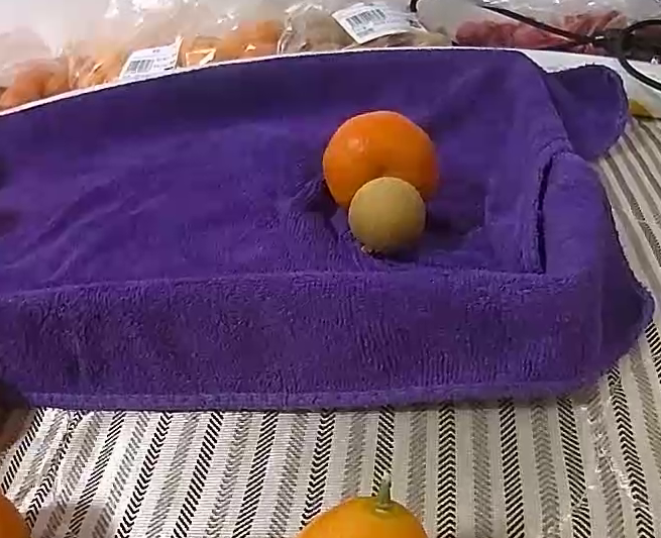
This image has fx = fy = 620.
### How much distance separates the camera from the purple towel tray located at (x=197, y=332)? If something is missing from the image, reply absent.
6.2 inches

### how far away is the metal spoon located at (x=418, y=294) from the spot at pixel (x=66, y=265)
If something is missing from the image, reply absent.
absent

